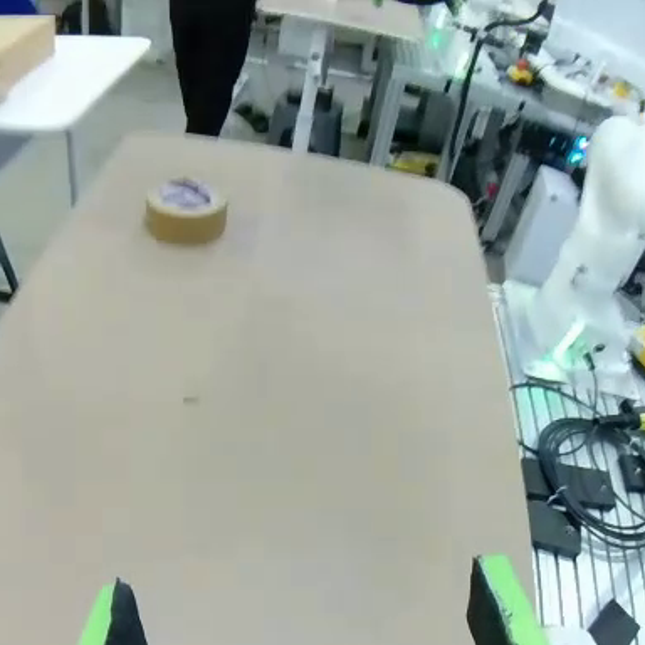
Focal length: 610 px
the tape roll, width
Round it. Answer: It's about 10 centimetres across.
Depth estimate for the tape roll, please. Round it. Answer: Roughly 75 centimetres.
